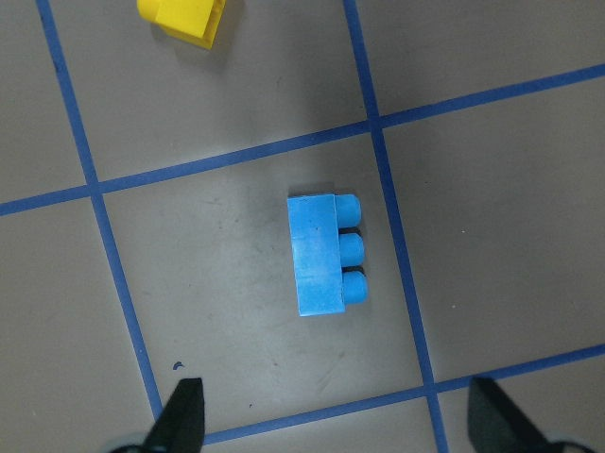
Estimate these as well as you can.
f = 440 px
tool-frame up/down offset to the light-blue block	Up 1.9 cm.
